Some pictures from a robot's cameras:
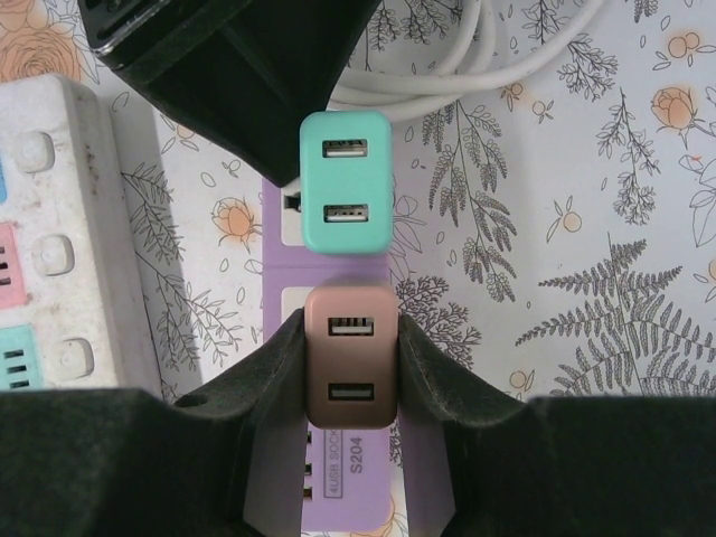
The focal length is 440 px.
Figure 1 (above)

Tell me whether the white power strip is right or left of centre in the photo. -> left
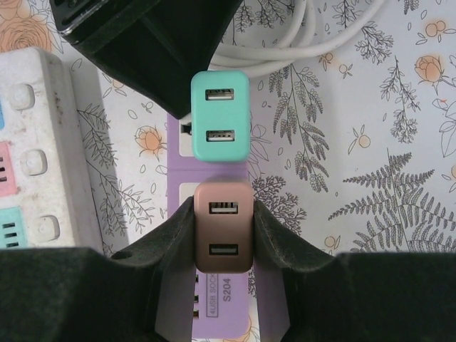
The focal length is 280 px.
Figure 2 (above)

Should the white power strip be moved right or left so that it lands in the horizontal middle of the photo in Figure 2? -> right
